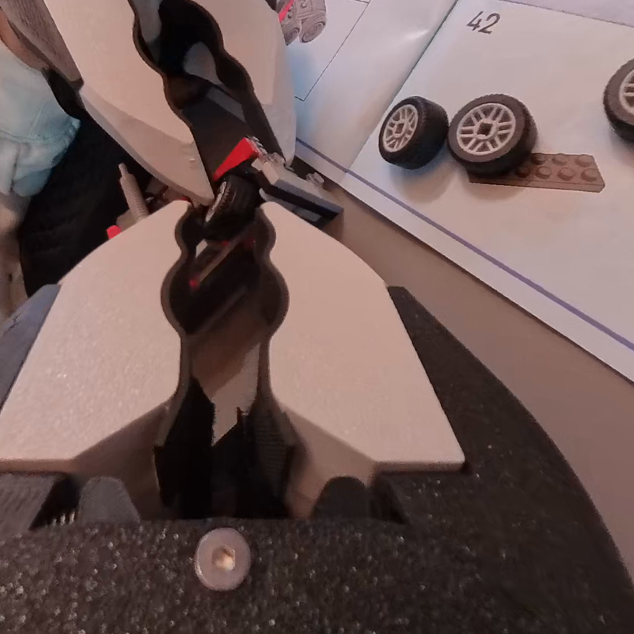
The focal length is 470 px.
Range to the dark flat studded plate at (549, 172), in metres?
Roughly 0.131 m from the viewpoint.
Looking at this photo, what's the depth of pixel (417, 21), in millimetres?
157 mm or so.
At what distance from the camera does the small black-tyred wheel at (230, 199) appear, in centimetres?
Its depth is about 14.0 cm.
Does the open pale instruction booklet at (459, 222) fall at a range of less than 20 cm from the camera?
yes
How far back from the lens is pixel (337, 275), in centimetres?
Around 10.1 cm.
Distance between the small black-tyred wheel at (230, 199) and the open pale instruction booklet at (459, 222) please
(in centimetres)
About 6.8 cm, straight-line.
